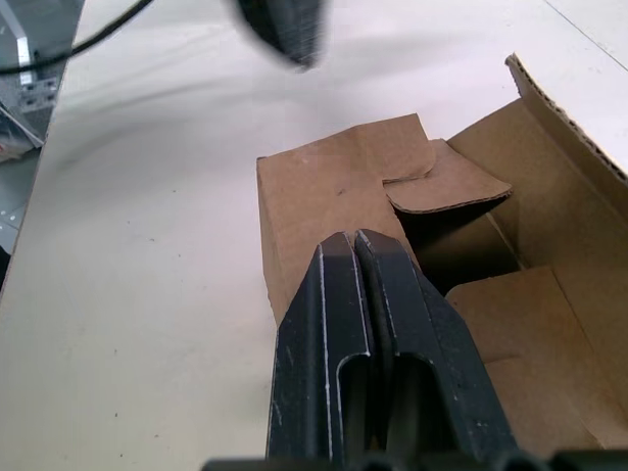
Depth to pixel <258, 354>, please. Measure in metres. 0.143 metres
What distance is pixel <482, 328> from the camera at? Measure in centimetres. 9.3 centimetres
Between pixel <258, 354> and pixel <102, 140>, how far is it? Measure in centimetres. 15.2 centimetres
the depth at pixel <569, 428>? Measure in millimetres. 80 millimetres
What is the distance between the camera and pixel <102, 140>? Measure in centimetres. 21.6 centimetres
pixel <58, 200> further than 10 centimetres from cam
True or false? True
